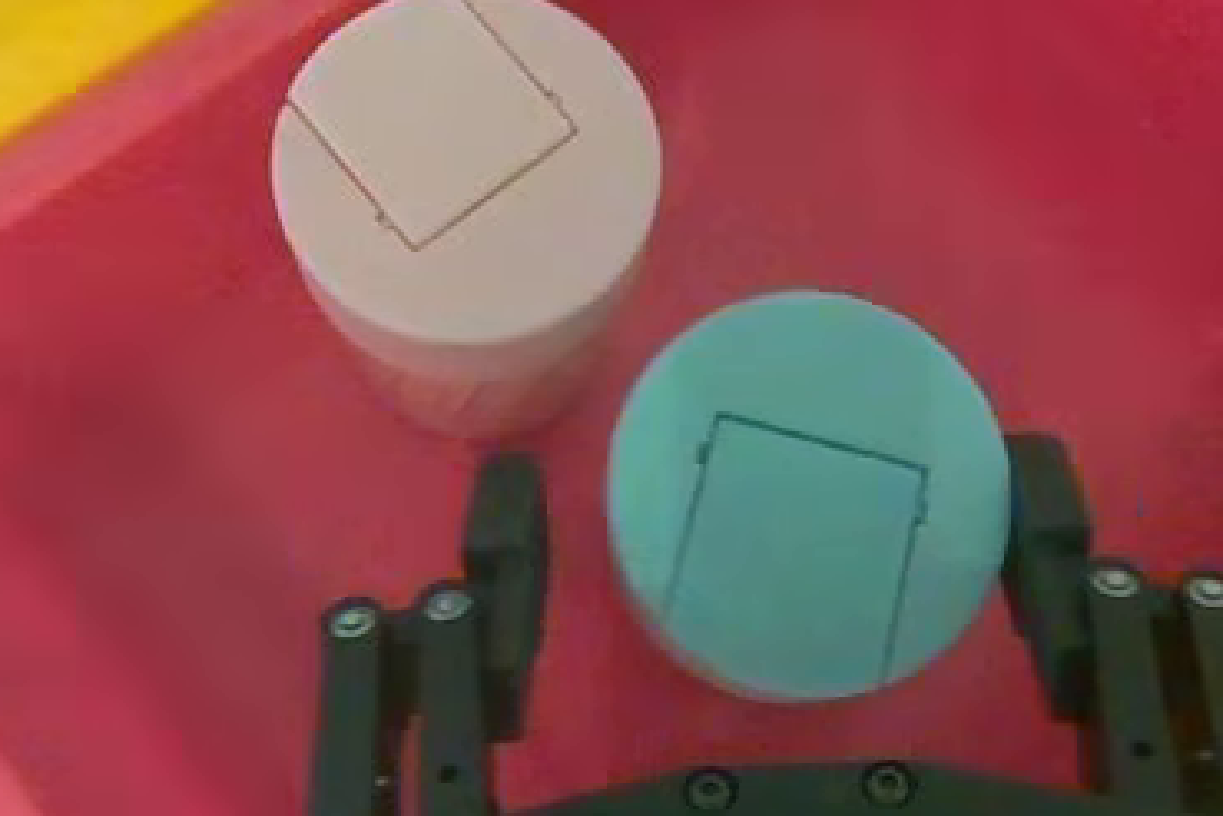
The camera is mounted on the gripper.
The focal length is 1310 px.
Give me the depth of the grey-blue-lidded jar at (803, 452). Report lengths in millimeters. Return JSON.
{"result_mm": 166}
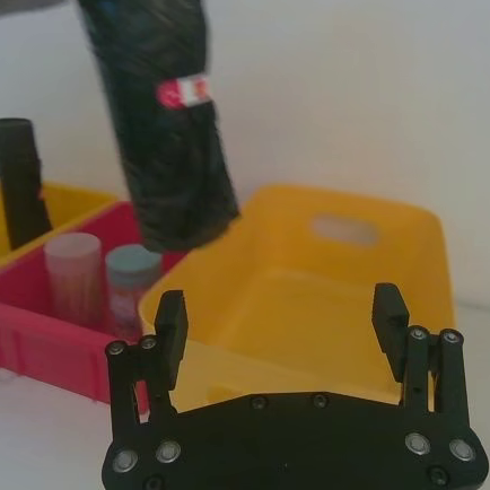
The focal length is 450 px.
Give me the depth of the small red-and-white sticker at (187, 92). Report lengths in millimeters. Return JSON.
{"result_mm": 179}
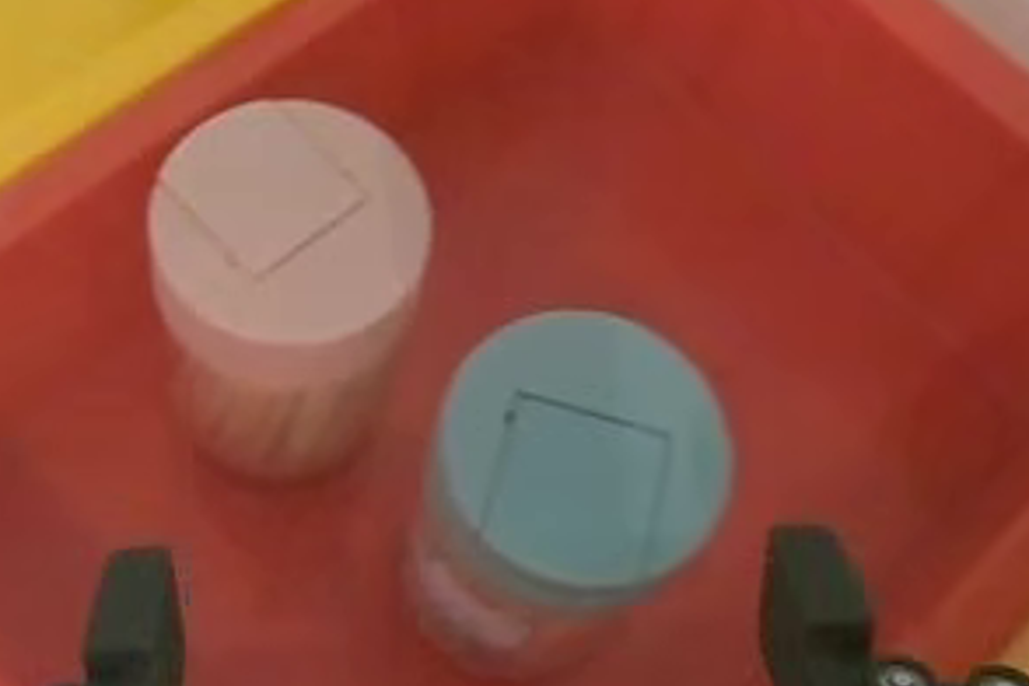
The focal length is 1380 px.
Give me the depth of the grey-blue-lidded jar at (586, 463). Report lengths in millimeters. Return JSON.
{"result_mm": 229}
